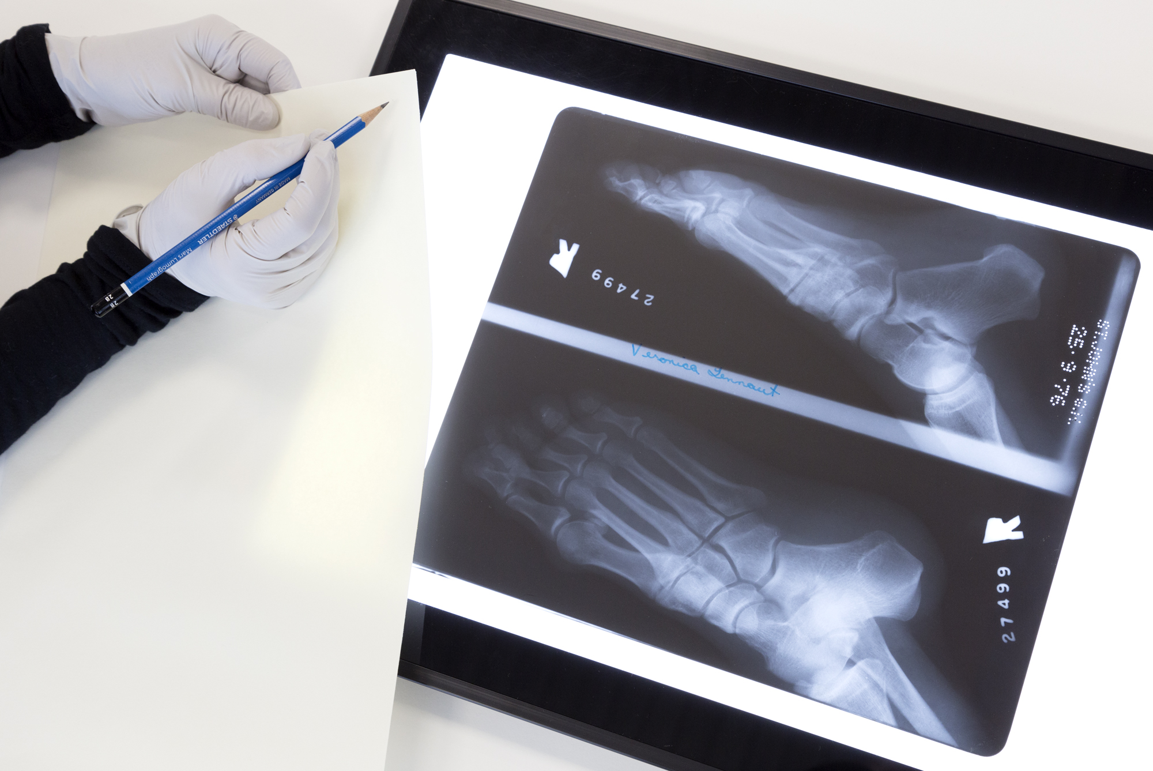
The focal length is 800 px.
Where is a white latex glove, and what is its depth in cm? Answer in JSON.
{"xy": [173, 74], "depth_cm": 40.4}
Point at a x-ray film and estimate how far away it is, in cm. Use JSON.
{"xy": [778, 425], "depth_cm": 37.9}
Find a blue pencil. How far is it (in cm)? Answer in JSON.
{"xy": [222, 219], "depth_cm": 37.4}
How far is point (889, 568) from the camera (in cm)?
36.4
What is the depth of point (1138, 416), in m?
0.369
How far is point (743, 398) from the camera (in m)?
0.383
